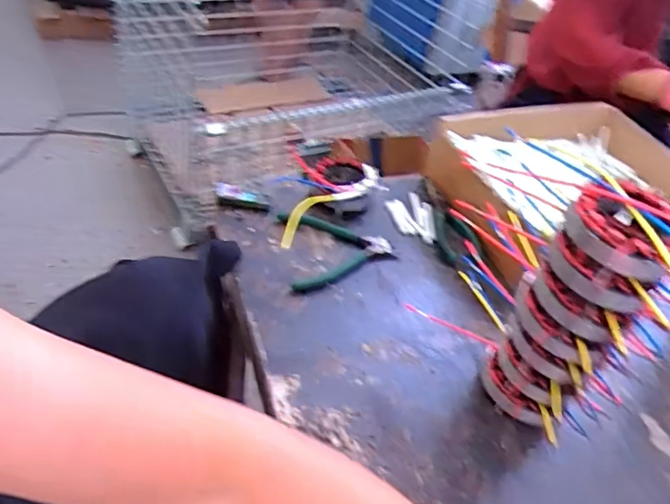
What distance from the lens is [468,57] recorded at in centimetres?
161.3

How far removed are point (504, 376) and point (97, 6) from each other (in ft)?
7.276

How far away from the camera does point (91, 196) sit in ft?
5.227

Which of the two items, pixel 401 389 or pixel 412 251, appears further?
pixel 412 251

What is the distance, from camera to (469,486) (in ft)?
1.551

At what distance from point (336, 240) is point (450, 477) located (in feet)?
0.983

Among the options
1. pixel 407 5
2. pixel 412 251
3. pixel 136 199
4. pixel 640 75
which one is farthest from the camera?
pixel 407 5

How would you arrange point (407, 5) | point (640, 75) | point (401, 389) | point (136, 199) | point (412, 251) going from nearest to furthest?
1. point (401, 389)
2. point (412, 251)
3. point (640, 75)
4. point (136, 199)
5. point (407, 5)

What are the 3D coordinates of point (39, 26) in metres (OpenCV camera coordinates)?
(-1.088, -0.830, 2.020)

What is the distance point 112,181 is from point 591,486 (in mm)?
1486

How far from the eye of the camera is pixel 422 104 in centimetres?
142.9

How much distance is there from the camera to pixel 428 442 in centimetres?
49.0

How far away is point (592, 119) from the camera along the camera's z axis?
2.690 feet

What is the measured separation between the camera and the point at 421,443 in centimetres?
48.7

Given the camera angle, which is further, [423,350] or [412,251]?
[412,251]

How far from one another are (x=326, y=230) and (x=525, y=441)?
321 mm

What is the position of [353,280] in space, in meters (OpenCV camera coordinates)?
(0.021, 0.032, 0.616)

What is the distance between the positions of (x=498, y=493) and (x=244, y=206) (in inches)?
16.52

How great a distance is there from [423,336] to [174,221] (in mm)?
989

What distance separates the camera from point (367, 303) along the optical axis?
1.958 feet

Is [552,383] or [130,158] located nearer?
[552,383]

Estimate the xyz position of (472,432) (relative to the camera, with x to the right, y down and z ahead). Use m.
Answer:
(0.128, 0.167, 0.508)

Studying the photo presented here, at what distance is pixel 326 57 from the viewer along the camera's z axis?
75.44 inches
